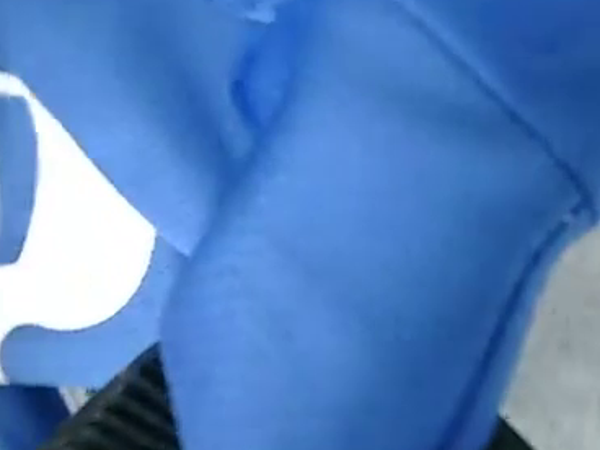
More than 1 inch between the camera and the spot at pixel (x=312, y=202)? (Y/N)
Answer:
Y
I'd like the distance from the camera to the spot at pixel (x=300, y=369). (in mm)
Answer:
about 81 millimeters
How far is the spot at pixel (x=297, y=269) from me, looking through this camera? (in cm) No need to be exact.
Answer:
about 8 centimeters
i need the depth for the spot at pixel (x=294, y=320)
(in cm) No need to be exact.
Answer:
about 8 centimeters
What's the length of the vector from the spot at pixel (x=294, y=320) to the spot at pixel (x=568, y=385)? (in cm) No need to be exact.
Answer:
about 15 centimeters
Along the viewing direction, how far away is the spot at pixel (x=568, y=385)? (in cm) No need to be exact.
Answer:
about 20 centimeters
